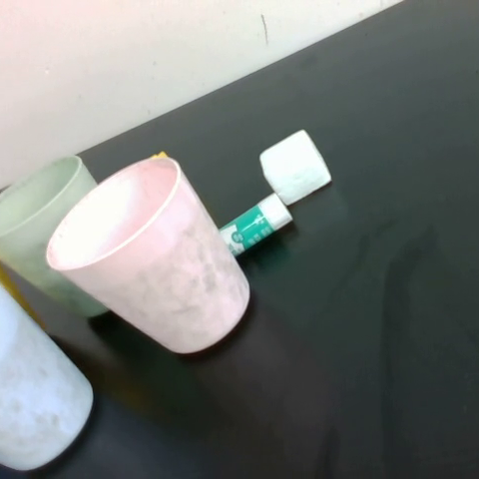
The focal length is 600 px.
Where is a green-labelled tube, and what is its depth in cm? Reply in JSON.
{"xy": [253, 226], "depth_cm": 32.5}
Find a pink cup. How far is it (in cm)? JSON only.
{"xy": [157, 260], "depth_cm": 24.8}
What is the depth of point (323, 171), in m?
0.340
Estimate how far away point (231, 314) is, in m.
0.288
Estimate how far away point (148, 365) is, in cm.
30.3
